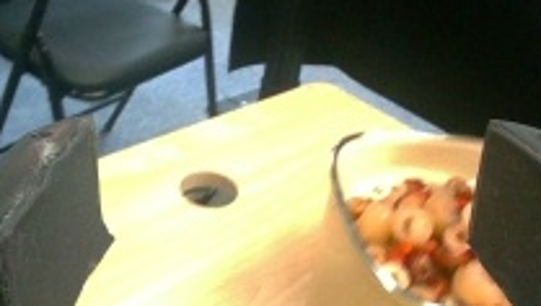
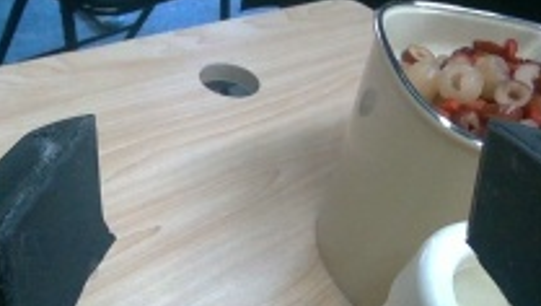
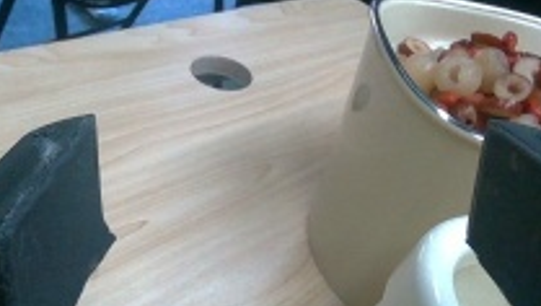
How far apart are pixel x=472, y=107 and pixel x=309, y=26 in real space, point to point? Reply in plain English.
Going straight from pixel x=472, y=107 to pixel x=309, y=26 covers 32.0 centimetres.
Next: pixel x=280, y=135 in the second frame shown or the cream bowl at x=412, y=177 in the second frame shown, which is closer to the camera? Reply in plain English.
Of the cream bowl at x=412, y=177 in the second frame shown and pixel x=280, y=135 in the second frame shown, the one nearer the lens is the cream bowl at x=412, y=177 in the second frame shown.
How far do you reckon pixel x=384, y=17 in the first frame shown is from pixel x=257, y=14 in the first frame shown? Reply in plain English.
Between pixel x=384, y=17 in the first frame shown and pixel x=257, y=14 in the first frame shown, the distance is 33.7 centimetres.
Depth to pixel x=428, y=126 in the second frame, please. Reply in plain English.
The distance from the camera to pixel x=428, y=126 in the second frame comes out to 23.6 centimetres.
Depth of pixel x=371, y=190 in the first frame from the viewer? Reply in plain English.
Along the camera's viewing axis, pixel x=371, y=190 in the first frame is 33.0 centimetres out.
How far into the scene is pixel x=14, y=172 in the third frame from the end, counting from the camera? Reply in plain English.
Measured from the camera, pixel x=14, y=172 in the third frame from the end is 7.8 centimetres away.
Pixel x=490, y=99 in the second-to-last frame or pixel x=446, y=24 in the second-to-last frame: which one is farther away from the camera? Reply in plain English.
Looking at pixel x=490, y=99 in the second-to-last frame and pixel x=446, y=24 in the second-to-last frame, the one further back is pixel x=446, y=24 in the second-to-last frame.
